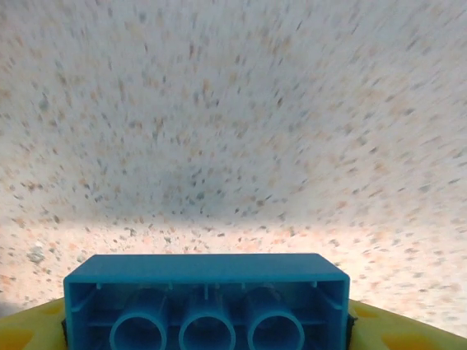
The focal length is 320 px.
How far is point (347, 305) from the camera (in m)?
0.074
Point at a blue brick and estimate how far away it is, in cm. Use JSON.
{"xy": [254, 345], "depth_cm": 8.0}
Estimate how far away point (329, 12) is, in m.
0.156
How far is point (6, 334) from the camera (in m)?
0.070
